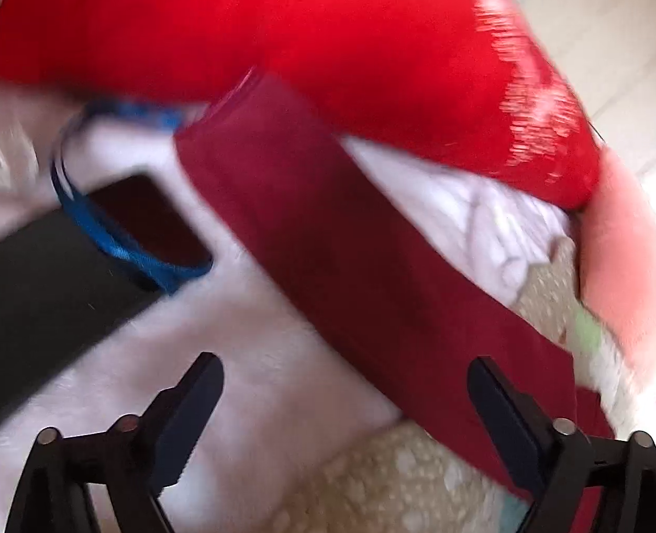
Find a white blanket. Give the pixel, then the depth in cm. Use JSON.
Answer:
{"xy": [270, 341], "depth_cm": 15.1}

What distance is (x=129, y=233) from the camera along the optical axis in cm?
13.4

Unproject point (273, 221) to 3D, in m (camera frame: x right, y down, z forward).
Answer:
(-0.031, -0.026, 0.180)

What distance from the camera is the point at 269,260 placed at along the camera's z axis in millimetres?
171

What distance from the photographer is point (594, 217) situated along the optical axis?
1.411ft

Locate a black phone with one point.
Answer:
(35, 299)

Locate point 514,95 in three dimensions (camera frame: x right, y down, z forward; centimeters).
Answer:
(16.4, -15.5, 22.4)

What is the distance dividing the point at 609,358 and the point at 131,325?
0.58 metres

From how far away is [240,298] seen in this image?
15.5 centimetres

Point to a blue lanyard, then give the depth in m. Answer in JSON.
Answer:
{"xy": [135, 250], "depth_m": 0.126}

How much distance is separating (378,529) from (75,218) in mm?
209

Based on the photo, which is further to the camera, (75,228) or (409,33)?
(409,33)

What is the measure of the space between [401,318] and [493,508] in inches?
6.00

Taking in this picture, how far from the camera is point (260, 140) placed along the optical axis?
18.7cm

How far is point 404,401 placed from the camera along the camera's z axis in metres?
0.16

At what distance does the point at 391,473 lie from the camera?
13.8cm

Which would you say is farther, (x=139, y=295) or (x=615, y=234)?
(x=615, y=234)

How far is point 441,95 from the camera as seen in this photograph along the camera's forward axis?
200 mm

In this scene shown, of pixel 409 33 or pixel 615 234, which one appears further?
pixel 615 234

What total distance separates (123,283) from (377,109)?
0.620 feet
